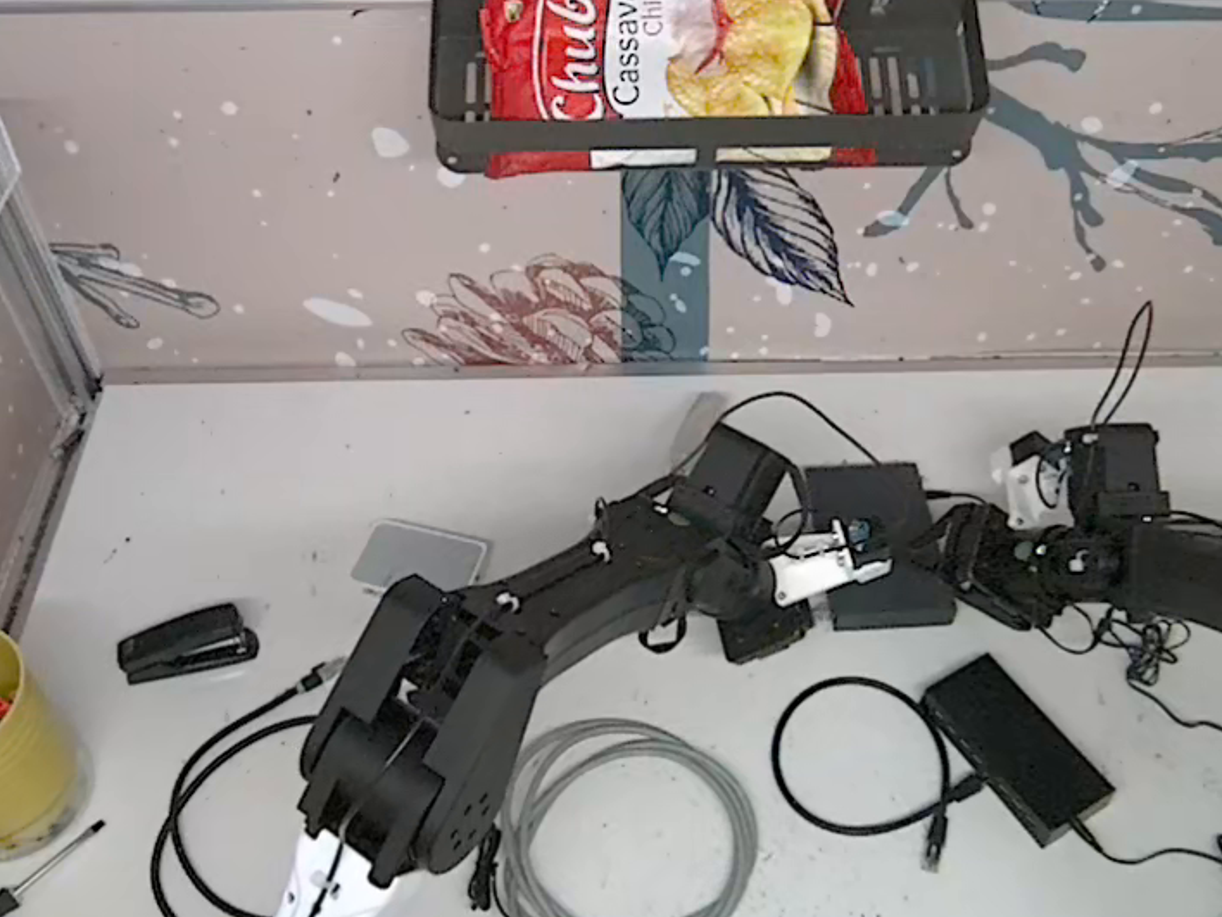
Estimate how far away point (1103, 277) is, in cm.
120.7
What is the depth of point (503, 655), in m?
0.626
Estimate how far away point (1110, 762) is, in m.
0.965
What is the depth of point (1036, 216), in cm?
115.8
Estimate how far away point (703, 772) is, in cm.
94.6
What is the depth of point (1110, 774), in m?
0.963
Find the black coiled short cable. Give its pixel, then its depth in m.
(934, 821), 0.929 m
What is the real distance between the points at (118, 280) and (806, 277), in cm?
65.8
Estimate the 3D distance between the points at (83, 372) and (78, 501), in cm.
16.6
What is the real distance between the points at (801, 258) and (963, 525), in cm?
34.9
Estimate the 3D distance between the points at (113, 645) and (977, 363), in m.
0.856
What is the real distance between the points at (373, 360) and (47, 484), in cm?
33.5
